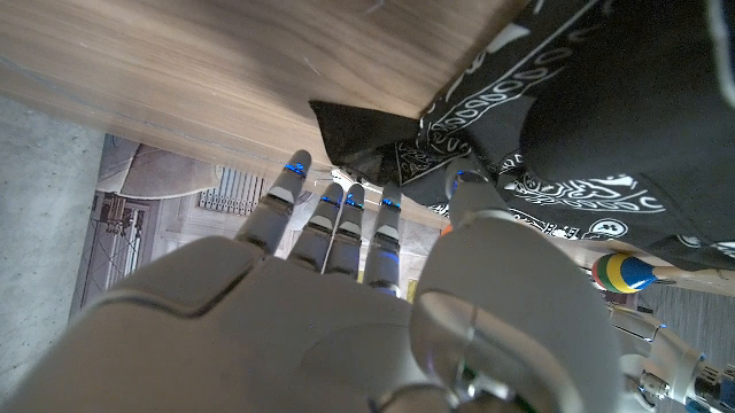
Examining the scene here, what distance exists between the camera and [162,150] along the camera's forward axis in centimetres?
58.5

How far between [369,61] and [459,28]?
42 mm

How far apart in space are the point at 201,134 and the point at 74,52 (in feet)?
0.514

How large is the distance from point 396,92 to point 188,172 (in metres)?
0.647

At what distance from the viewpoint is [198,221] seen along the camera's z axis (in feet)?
2.024

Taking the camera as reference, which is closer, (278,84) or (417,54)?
(417,54)

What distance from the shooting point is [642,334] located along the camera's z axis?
1.111 ft

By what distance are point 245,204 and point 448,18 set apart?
25.71 inches

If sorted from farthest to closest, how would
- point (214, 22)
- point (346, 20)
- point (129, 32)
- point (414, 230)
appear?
point (414, 230)
point (129, 32)
point (214, 22)
point (346, 20)

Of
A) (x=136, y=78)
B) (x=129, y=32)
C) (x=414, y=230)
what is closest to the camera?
(x=129, y=32)

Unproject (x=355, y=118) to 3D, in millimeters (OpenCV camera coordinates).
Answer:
(-11, -59, 168)

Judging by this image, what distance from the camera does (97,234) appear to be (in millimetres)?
556

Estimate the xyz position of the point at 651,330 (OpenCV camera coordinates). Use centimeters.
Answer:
(36.6, 14.0, 33.4)

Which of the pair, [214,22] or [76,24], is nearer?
[214,22]

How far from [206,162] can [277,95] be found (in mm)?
556

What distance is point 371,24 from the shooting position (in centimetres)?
9.6

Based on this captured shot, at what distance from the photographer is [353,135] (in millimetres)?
177

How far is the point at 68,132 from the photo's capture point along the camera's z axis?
554mm

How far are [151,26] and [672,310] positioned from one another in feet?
7.175

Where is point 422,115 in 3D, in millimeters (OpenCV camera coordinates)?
(28, -53, 146)

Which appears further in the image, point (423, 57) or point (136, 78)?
point (136, 78)

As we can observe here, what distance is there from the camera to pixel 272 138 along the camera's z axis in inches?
10.90

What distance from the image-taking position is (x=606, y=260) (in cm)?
40.3
